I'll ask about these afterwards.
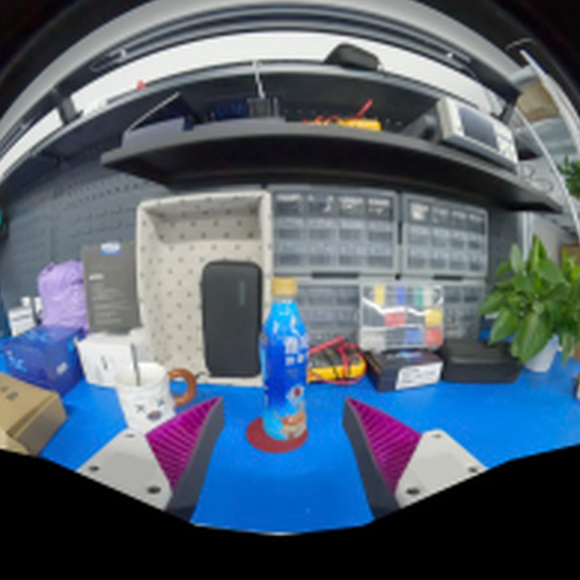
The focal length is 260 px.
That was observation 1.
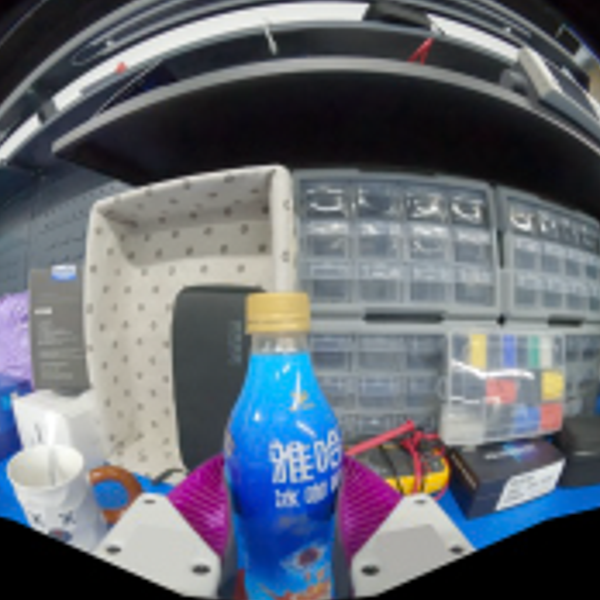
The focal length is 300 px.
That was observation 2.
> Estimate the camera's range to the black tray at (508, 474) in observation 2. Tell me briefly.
It's 208 mm away.
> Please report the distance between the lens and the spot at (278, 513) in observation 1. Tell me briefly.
Roughly 195 mm.
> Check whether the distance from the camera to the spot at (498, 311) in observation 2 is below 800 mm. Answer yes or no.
Yes
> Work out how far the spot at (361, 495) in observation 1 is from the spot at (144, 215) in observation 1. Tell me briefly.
Straight line: 552 mm.
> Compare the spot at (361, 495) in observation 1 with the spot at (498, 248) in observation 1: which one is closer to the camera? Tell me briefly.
Going with the spot at (361, 495) in observation 1.
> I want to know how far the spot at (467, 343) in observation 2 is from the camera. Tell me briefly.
It's roughly 300 mm from the lens.
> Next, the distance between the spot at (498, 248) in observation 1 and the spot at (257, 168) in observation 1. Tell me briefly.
About 826 mm.
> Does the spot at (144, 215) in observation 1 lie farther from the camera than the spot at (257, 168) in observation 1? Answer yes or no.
No
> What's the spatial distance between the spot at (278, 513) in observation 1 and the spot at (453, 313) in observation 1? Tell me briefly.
About 576 mm.
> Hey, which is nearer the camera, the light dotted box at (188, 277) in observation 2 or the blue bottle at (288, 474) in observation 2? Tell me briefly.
Pretty sure it's the blue bottle.
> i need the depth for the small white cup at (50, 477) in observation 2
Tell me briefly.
It's roughly 157 mm from the lens.
